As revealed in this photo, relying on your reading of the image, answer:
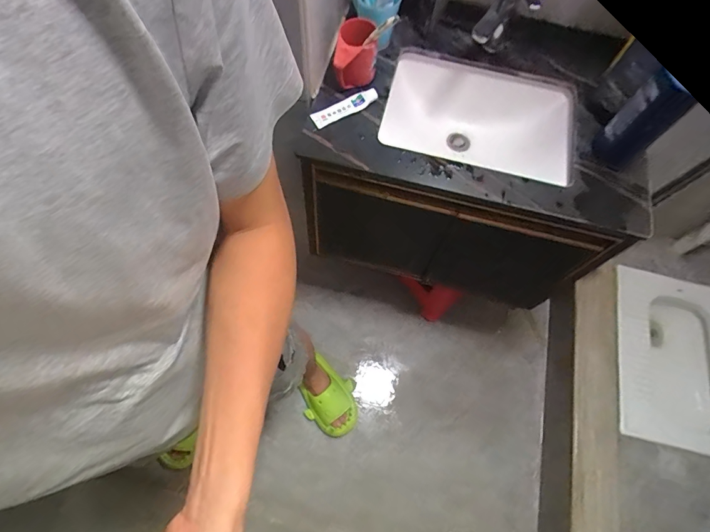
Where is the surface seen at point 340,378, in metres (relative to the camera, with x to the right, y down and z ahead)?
(-0.047, 0.376, 1.353)

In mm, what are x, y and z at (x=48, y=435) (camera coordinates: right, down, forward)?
(-235, 130, 312)

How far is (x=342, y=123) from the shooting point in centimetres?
84.0

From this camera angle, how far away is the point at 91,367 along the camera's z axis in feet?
0.944

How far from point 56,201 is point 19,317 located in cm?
7.0

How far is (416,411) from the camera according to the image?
135.7cm

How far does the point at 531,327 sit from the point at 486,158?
61.2 cm

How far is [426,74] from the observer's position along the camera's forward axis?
3.103 ft

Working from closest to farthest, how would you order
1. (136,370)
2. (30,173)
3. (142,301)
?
(30,173), (142,301), (136,370)

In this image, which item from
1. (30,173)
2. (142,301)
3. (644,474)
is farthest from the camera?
(644,474)

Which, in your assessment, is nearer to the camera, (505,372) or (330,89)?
(330,89)

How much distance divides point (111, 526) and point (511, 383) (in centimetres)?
126.0

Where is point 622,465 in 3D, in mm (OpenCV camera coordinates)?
(744, 554, 1130)

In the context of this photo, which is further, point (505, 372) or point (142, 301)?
point (505, 372)

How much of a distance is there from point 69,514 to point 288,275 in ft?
4.102

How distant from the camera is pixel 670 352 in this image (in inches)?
53.77

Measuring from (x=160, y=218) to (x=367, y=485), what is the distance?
4.159 ft

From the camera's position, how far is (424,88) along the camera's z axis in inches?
38.18

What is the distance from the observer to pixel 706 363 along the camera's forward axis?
129.7 centimetres

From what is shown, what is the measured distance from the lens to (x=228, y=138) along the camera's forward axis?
27.5 centimetres

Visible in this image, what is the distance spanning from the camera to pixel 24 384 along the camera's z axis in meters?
0.254

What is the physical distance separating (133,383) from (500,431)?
4.152 ft

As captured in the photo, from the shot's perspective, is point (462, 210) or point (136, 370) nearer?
point (136, 370)
